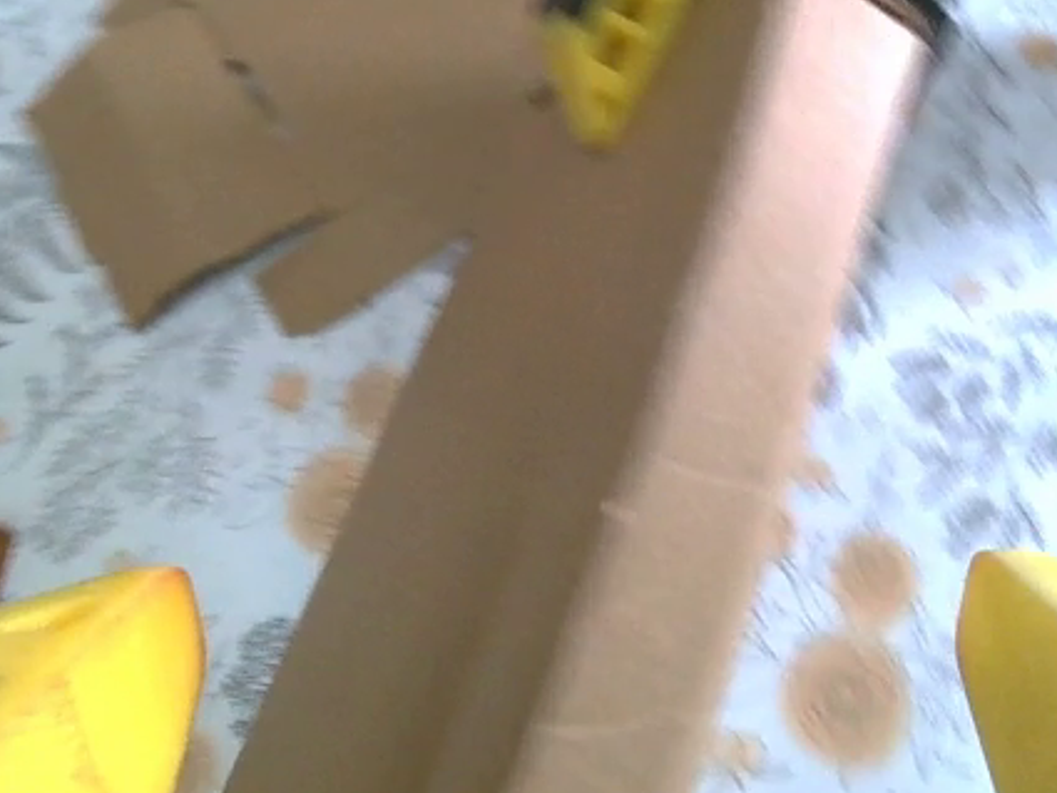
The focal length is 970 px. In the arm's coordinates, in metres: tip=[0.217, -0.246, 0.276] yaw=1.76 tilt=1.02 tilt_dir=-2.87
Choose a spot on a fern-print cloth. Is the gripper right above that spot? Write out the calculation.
Fern-print cloth: pixel (1035, 389)
Where the gripper would land: (658, 726)
Gap right in the picture ≈ 0.137 m
Gap up in the picture ≈ 0.125 m
Picture right, in the arm's axes = (cos(yaw), sin(yaw)) = (cos(1.76), sin(1.76)) = (-0.188, 0.982)
Picture up, in the arm's axes = (-sin(yaw), cos(yaw)) = (-0.982, -0.188)
Move = gap right · picture right + gap up · picture up = 0.137 · (-0.188, 0.982) + 0.125 · (-0.982, -0.188) = (-0.149, 0.111) m
Target = tip + move = (0.217, -0.246) + (-0.149, 0.111) = (0.068, -0.135) m
Length of the move = √((-0.149)² + 0.111²) = 0.186 m
Lined up (within 0.02 m)? 0.186 ≥ 0.02, so no
